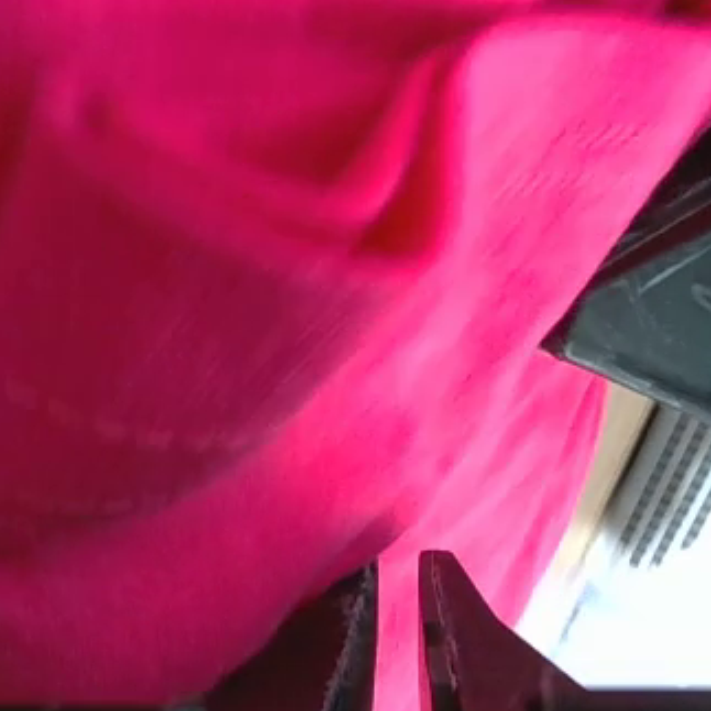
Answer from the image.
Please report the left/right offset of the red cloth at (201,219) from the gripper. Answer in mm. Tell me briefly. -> Best guess: 18 mm to the left.
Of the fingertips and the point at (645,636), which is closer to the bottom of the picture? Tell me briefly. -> The point at (645,636) is nearer the bottom of the picture than the fingertips.
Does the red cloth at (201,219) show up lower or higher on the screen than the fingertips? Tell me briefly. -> In the image, the red cloth at (201,219) appears higher than the fingertips.
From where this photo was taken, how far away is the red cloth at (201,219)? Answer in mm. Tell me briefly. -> Maybe 85 mm.
